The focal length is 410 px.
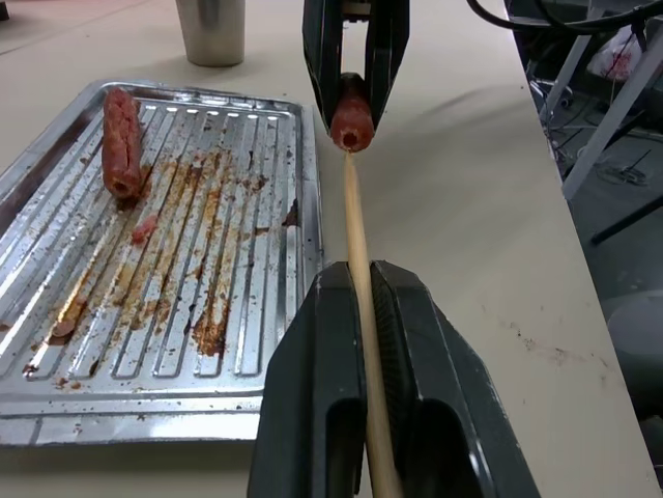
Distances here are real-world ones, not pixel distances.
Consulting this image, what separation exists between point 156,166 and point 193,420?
0.151 metres

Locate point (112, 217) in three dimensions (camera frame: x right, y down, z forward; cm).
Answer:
(-10.2, -1.6, 19.0)

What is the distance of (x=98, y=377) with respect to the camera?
0.132 meters

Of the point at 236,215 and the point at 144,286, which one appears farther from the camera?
the point at 236,215

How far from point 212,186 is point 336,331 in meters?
0.166

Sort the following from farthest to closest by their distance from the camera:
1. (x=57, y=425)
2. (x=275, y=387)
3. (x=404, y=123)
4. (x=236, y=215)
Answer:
(x=404, y=123), (x=236, y=215), (x=57, y=425), (x=275, y=387)

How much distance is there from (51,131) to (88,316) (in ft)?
0.421

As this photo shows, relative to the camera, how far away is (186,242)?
183 mm

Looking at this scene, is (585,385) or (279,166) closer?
(585,385)

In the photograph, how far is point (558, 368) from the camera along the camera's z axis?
154 mm

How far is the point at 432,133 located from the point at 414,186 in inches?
2.85

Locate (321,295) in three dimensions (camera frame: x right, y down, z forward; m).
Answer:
(-0.002, 0.008, 0.079)

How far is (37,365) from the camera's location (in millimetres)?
133

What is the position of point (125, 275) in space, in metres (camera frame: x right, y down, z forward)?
(-0.083, 0.009, 0.166)

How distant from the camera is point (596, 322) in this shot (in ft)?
0.566

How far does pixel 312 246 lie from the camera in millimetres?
176

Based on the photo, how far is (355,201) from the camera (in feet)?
0.473

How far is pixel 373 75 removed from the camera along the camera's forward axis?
0.541 ft

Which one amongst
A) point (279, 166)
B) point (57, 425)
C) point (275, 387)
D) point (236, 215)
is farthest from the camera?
point (279, 166)

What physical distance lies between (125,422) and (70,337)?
45 millimetres

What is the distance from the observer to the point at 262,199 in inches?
8.20

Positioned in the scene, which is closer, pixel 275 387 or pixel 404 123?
pixel 275 387

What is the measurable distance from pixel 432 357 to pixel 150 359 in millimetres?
109
